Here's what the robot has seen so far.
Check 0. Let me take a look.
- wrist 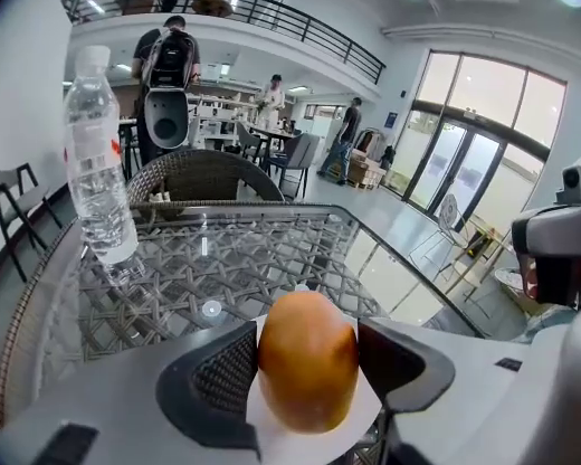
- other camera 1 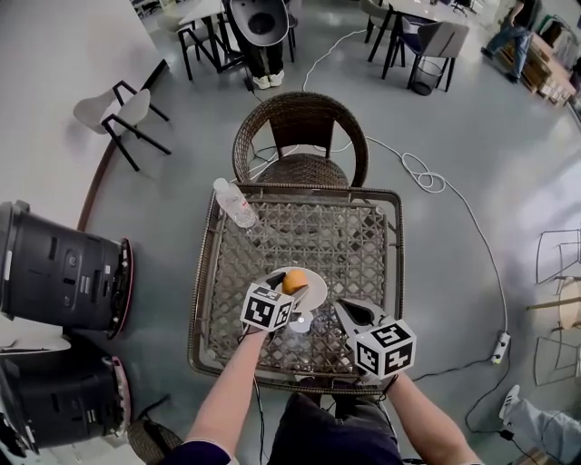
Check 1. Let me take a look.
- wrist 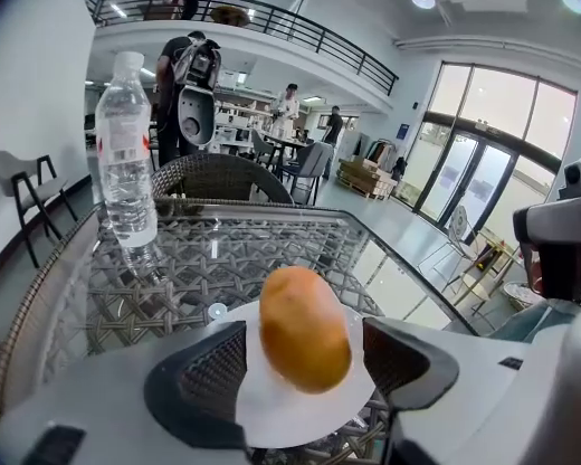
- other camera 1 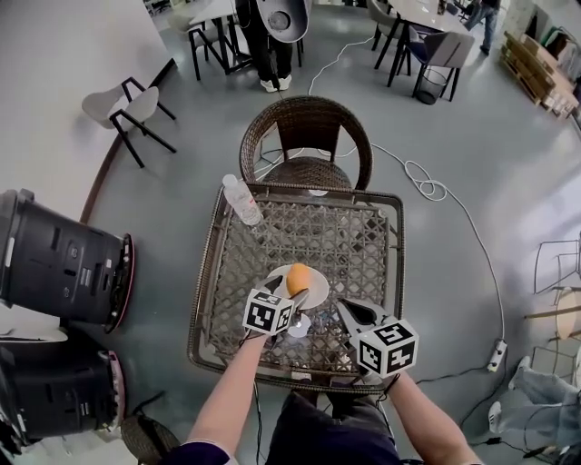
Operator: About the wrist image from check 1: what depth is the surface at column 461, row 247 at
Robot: 114.3 centimetres
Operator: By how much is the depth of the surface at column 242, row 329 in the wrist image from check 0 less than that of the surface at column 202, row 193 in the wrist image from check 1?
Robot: 54.9 centimetres
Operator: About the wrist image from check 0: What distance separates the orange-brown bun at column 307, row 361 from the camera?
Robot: 7.8 centimetres
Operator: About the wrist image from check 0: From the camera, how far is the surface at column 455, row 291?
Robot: 117.6 centimetres
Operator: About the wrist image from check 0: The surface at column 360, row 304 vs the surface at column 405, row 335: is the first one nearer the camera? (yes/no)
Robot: no
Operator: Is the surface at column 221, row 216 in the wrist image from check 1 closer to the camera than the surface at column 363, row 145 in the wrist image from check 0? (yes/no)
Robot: yes
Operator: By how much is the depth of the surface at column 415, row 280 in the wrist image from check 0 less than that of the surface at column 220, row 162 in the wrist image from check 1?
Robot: 36.8 centimetres
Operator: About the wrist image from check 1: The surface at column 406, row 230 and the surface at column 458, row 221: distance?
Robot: 144.2 centimetres
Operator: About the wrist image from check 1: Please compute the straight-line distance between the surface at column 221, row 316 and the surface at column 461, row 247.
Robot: 195.7 centimetres
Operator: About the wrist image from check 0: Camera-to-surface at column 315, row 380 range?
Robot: 7.4 centimetres
